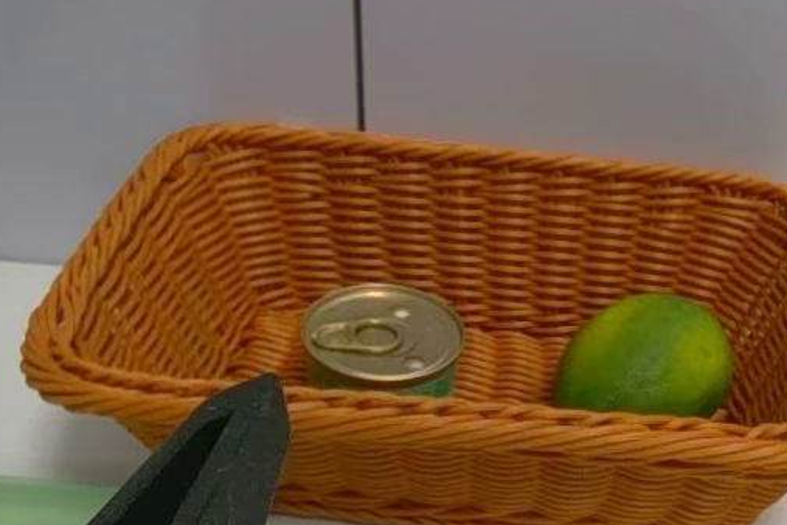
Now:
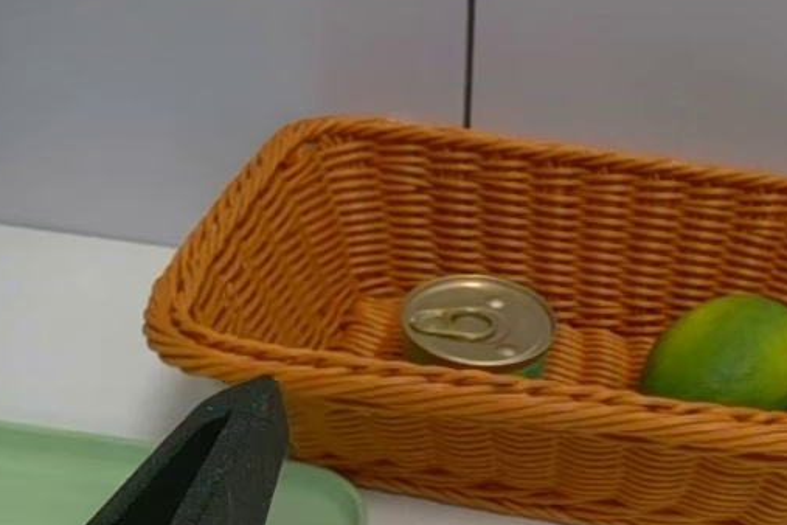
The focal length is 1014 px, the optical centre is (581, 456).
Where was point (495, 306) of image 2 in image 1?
[401, 316]
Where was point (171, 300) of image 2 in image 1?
[50, 333]
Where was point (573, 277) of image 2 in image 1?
[481, 279]
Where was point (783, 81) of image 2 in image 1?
[682, 72]
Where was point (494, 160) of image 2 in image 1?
[392, 163]
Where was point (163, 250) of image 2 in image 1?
[45, 270]
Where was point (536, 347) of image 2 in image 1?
[445, 357]
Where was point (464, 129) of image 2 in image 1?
[359, 132]
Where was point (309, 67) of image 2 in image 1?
[190, 73]
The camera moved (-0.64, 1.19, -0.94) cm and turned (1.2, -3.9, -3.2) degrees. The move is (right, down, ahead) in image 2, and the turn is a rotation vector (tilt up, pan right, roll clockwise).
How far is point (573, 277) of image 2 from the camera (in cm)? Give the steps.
In image 1: (481, 279)
Lens distortion: small
Corrected for the turn = (481, 279) rotated by (-1.2, 3.9, 3.2) degrees = (560, 298)
Parallax in y = 298 - 277 = 21 px
Pixels from centre = 298 - 456 = -158 px
Depth = (focal length * move down - pixels from centre * move ahead) / parallax = (1014 * 1.19 - (-158) * (-0.94)) / 21 = (1206.66 - 148.52) / 21 = 1058.14 / 21 = 50.4 cm
